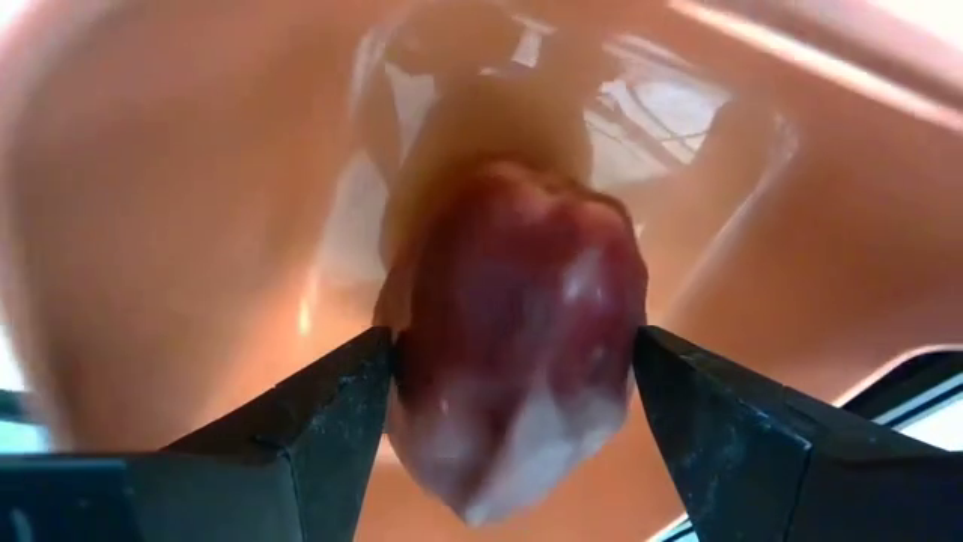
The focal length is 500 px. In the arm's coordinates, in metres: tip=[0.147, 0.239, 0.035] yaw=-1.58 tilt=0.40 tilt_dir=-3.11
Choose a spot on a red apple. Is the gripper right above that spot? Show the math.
Red apple: at (519, 354)
Spot straight below the gripper: (529, 356)
Gap right in the picture ≈ -0.003 m
Gap up in the picture ≈ 0.011 m
Picture right, in the arm's axes = (cos(yaw), sin(yaw)) = (cos(-1.58), sin(-1.58)) = (-0.009, -1.000)
Picture up, in the arm's axes = (-sin(yaw), cos(yaw)) = (1.000, -0.009)
Move = gap right · picture right + gap up · picture up = -0.003 · (-0.009, -1.000) + 0.011 · (1.000, -0.009) = (0.011, 0.003) m
New position = tip + move = (0.147, 0.239) + (0.011, 0.003) = (0.158, 0.242) m
Length of the move = √(0.011² + 0.003²) = 0.011 m
Lined up (within 0.02 m)? 0.011 < 0.02, so yes
